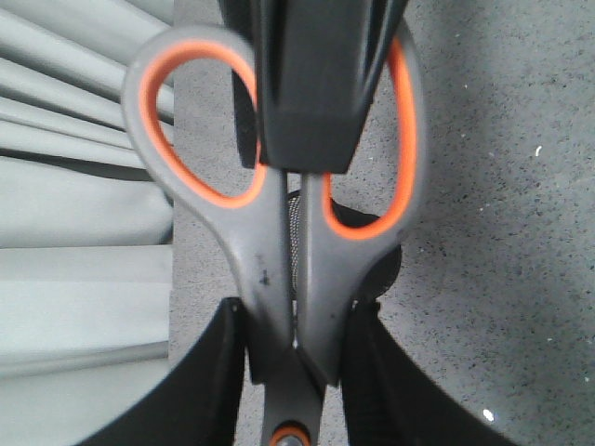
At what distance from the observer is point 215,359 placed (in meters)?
0.083

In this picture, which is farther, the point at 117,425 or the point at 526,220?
the point at 526,220

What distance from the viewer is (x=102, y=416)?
0.503 m

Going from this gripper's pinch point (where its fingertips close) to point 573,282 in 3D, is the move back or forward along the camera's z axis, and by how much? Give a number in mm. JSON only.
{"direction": "forward", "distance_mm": 208}

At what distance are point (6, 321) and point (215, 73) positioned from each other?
40.2 cm

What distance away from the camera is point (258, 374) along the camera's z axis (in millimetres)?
112

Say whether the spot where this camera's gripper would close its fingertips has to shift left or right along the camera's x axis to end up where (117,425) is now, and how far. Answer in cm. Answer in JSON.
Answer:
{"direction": "left", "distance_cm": 2.5}

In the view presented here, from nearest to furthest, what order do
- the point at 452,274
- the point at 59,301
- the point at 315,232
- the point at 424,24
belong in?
1. the point at 315,232
2. the point at 452,274
3. the point at 424,24
4. the point at 59,301

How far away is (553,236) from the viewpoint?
1.110ft

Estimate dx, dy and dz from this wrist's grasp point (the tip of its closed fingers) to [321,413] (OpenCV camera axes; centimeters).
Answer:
(0.6, 2.0, 0.0)

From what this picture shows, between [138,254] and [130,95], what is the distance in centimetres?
52.9

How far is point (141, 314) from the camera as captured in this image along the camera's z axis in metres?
0.572

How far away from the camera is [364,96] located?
0.094m

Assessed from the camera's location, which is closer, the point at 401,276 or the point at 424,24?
the point at 401,276

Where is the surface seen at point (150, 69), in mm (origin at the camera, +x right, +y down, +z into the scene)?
(-32, -30, 101)

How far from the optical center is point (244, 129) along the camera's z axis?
12.2 cm

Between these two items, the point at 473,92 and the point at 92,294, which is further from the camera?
the point at 92,294

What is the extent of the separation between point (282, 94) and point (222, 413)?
0.059 m

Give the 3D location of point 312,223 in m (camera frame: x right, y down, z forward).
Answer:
(0.003, 0.004, 0.105)

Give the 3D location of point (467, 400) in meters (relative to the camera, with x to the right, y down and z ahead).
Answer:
(0.128, 0.149, 0.352)

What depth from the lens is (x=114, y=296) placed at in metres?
0.545

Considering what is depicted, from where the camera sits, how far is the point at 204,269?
22.80 inches

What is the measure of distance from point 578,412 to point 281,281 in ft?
0.980

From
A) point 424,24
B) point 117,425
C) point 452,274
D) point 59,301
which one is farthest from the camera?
point 59,301

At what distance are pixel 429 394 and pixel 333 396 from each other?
38.1cm

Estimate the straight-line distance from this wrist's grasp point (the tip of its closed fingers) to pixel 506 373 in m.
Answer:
0.285

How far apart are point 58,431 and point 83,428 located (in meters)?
0.026
